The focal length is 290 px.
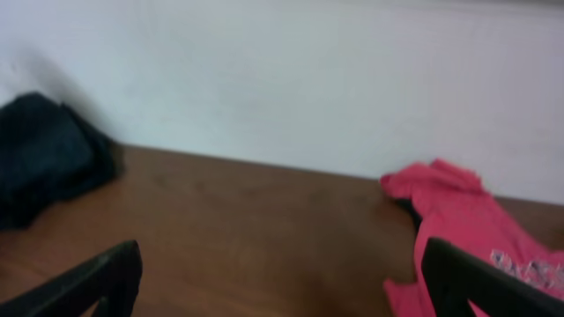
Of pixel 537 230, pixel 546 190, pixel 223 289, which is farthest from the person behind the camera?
pixel 546 190

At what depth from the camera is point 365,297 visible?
0.42 metres

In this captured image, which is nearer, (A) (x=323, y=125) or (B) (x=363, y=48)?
(B) (x=363, y=48)

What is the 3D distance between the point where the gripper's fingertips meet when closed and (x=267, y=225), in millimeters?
430

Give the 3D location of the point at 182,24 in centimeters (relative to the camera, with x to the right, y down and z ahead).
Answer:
(-17.6, -24.2, 51.8)

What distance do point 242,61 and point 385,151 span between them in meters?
0.34

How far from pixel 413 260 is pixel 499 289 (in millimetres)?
454

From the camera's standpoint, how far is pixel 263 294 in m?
0.41

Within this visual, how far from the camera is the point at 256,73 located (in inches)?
21.52

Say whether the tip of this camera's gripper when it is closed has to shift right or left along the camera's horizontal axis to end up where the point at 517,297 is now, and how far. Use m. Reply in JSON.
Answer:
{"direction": "right", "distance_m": 0.051}

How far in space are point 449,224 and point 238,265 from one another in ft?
1.20

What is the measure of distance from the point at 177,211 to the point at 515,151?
0.66m

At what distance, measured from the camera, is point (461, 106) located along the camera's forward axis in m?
0.52

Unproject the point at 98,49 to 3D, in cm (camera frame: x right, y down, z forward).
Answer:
(-36.8, -21.9, 57.6)

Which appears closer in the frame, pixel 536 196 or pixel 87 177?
pixel 87 177

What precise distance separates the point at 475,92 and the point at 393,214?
264 millimetres

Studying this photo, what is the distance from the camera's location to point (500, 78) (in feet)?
1.57

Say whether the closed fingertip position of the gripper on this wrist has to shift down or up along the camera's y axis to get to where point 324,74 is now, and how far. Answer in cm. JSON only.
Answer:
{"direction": "up", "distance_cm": 18.7}

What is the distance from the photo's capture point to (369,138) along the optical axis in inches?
23.02

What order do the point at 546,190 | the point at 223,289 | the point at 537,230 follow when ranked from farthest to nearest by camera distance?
the point at 546,190 → the point at 537,230 → the point at 223,289

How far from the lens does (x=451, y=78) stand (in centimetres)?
49.3

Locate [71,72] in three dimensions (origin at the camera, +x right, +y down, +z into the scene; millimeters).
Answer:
(-453, -185, 618)

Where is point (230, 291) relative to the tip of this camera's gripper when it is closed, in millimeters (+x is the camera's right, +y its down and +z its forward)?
(-71, 160, 317)

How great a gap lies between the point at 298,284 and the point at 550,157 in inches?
21.33

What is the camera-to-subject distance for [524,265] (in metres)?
0.44

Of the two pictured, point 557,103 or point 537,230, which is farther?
point 537,230

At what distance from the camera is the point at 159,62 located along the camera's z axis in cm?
56.9
